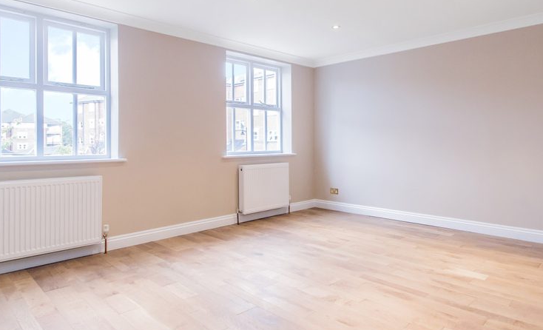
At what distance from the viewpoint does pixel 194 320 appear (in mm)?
2398

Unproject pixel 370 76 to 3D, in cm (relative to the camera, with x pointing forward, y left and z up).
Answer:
(538, -159, 142)

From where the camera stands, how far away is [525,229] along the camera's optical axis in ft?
13.3

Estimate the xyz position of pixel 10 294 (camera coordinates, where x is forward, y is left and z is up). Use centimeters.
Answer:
(288, 202, -100)

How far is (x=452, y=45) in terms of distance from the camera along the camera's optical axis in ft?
14.7

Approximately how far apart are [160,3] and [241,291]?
2.92 m

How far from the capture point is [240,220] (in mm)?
5189

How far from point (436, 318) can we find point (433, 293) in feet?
1.36

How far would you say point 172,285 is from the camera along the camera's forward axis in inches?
116

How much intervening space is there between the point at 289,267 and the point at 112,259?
183cm

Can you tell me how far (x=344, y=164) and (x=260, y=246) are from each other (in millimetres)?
2478

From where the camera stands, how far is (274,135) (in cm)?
598

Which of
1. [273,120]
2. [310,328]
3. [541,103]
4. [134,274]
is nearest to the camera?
[310,328]

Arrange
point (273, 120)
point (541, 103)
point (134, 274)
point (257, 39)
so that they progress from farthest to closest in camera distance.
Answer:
1. point (273, 120)
2. point (257, 39)
3. point (541, 103)
4. point (134, 274)

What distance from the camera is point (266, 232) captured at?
15.2ft

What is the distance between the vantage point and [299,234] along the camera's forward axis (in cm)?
453

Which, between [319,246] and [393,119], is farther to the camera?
[393,119]

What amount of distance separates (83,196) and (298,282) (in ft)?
7.68

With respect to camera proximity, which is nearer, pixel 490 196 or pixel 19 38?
pixel 19 38

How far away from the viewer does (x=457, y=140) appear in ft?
14.9

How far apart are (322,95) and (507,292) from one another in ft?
13.8

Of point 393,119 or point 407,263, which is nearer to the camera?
point 407,263

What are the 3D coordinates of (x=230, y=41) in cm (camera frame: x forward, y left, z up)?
(487, 58, 176)
